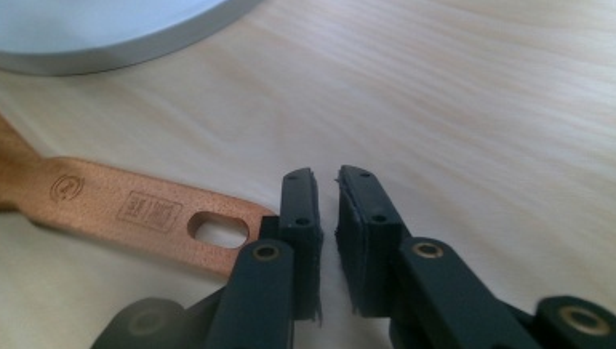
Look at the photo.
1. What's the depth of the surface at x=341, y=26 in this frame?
about 16.7 centimetres
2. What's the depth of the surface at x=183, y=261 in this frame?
about 10.6 centimetres
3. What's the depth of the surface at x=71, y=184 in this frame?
about 11.9 centimetres
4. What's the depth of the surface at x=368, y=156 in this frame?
about 12.6 centimetres
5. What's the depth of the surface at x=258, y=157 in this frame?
about 12.9 centimetres
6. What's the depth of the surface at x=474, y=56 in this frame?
about 15.0 centimetres
